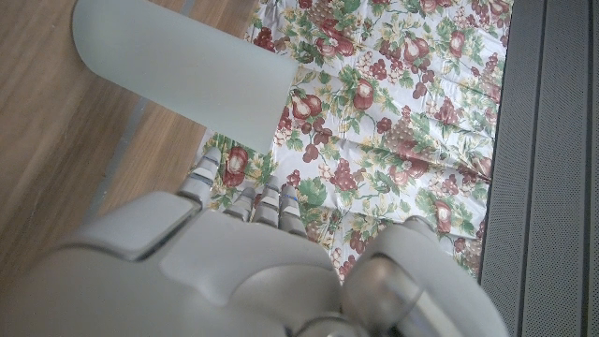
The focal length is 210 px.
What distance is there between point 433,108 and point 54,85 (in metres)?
0.805

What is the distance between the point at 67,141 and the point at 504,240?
1.558m

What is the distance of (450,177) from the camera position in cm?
66.7

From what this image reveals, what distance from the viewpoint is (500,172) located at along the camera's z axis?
3.701ft

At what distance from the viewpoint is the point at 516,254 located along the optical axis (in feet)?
3.425

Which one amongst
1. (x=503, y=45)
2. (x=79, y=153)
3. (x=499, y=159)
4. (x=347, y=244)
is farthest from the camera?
(x=499, y=159)

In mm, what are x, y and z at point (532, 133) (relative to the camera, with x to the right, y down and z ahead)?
(1281, -218, 1160)

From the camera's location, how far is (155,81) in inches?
6.94

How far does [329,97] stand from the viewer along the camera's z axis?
60.6cm

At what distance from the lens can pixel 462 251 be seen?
0.629 metres

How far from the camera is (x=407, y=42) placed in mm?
670

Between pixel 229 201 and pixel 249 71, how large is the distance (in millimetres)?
415

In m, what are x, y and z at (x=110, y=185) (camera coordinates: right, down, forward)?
(-0.240, 0.012, 0.261)

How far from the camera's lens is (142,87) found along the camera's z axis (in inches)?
7.16

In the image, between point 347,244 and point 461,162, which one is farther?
point 461,162

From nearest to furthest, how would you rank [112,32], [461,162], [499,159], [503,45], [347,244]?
[112,32]
[347,244]
[461,162]
[503,45]
[499,159]

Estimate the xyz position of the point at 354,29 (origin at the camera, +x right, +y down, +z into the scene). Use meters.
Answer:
(0.161, -0.420, 0.646)

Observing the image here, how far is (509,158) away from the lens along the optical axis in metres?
1.138

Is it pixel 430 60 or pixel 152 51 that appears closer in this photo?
pixel 152 51

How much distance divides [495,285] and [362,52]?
121.3 cm

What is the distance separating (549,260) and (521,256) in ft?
0.342

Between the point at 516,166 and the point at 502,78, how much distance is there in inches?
26.21
